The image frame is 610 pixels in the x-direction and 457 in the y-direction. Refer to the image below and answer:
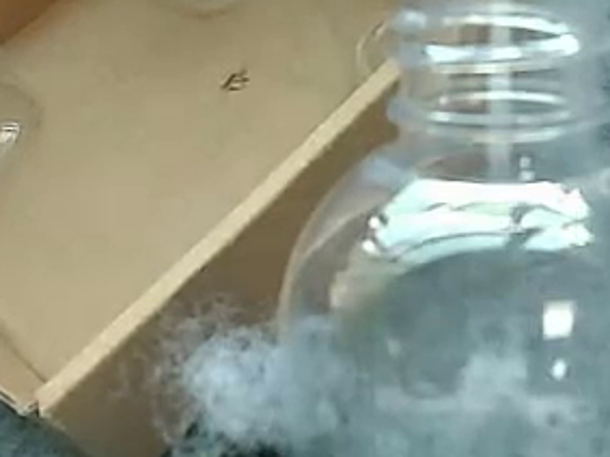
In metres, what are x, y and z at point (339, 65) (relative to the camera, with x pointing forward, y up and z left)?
(0.261, 0.043, -0.009)

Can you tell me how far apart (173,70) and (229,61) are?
17 millimetres

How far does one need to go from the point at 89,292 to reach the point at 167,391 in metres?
0.053

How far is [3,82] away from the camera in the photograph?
291 mm

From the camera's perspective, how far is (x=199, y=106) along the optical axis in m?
0.268

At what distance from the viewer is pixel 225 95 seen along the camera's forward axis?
10.53 inches

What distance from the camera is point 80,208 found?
0.259 m

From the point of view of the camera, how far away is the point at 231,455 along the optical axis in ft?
0.375

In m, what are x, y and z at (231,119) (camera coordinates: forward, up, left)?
(0.261, 0.029, 0.019)

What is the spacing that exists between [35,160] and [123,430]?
0.105 metres

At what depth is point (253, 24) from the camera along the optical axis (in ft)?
0.919

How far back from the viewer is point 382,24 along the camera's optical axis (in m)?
0.264

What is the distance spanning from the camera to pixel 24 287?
24.9 centimetres

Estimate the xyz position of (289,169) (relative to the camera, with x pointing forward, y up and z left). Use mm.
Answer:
(193, 12, 3)

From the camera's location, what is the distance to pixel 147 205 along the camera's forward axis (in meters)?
0.253

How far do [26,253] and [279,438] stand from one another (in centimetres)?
15.8
